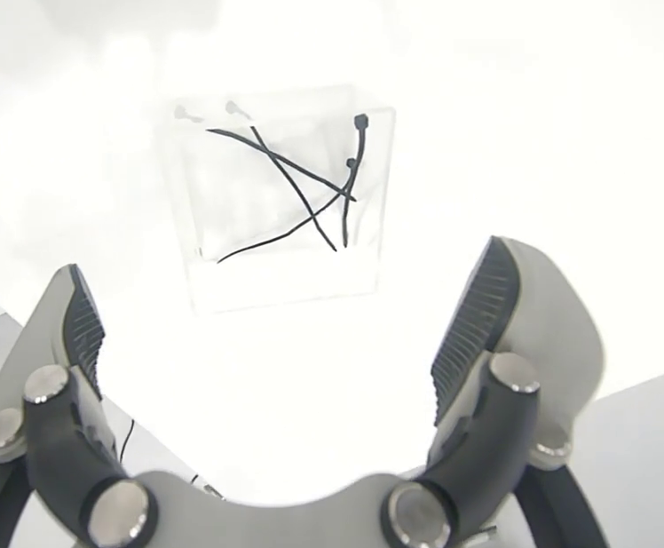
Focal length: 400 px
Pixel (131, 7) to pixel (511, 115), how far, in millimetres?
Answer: The distance is about 192 mm.
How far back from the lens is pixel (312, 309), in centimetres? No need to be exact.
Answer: Maybe 27 cm.
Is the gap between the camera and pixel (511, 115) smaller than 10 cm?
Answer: No
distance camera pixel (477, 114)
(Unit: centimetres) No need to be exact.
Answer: 21 cm or so.
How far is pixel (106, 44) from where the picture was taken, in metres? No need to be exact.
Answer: I'd say 0.15 m.
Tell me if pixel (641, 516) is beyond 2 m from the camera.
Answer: Yes
